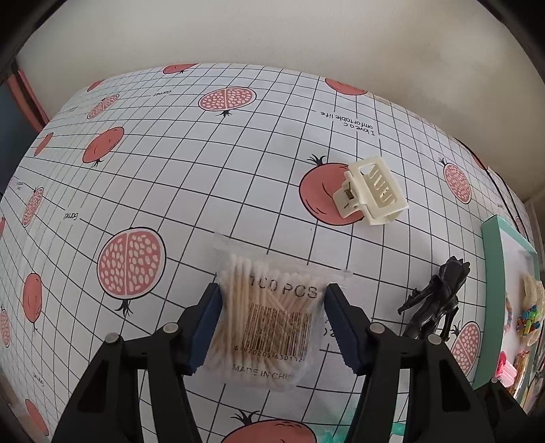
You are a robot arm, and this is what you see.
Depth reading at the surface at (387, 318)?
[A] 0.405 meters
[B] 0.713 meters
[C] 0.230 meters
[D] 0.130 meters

D

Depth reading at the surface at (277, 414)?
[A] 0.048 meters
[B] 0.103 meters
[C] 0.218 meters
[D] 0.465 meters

B

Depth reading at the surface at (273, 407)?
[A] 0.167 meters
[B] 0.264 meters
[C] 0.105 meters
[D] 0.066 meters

C

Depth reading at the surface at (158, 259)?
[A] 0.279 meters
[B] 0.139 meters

B

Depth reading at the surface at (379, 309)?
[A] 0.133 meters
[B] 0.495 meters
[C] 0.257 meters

A

